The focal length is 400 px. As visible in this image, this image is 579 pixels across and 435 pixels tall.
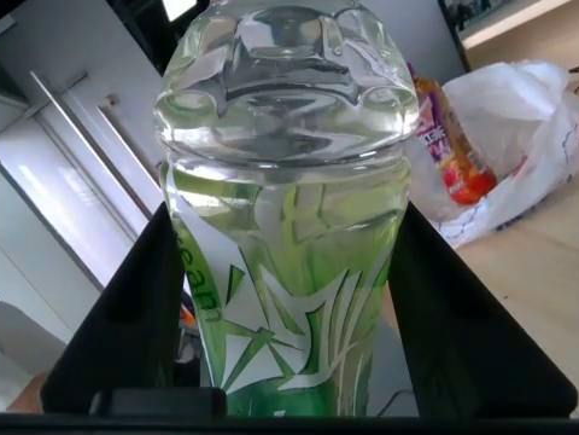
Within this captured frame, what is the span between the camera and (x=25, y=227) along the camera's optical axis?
2043 millimetres

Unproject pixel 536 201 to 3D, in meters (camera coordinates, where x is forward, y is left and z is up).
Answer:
(0.502, -0.293, 0.020)

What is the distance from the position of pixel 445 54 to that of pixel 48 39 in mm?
2700

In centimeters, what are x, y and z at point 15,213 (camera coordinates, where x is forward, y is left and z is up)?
(202.3, 146.9, 2.3)

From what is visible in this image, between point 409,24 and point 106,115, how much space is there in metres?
2.347

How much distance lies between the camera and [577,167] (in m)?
0.506

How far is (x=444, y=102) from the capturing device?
59.6cm

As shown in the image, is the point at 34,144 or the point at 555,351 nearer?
the point at 555,351

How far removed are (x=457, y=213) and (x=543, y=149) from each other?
0.118 m

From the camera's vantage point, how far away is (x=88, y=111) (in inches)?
105.14

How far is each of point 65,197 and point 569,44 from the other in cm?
283.3

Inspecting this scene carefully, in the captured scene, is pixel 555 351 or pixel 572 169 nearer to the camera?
pixel 555 351

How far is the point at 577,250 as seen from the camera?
15.60 inches

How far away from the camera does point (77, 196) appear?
8.873 feet

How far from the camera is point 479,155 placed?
0.629m

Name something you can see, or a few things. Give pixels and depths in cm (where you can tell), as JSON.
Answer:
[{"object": "green bottle", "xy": [280, 242]}, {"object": "shopping bag", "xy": [528, 109], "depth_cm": 60.1}]

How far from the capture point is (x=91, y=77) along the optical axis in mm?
2639
